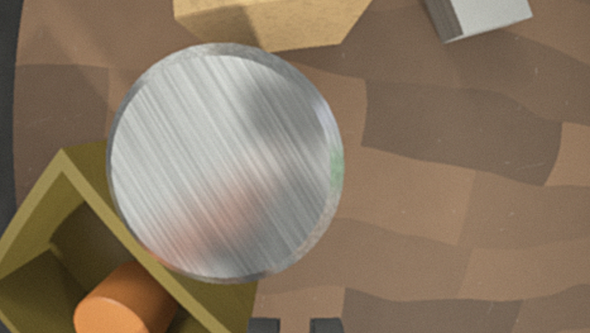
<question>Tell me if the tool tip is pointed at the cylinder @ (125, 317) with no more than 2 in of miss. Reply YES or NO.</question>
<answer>NO</answer>
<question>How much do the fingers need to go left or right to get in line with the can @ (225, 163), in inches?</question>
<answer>left 0.8 in</answer>
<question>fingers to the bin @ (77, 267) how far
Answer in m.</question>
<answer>around 0.185 m</answer>
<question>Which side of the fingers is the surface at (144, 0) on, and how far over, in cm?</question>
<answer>left 9.3 cm</answer>
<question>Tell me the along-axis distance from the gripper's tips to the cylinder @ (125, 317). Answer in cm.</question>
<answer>around 3.7 cm</answer>
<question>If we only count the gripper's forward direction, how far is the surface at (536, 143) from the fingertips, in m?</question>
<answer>around 0.089 m</answer>
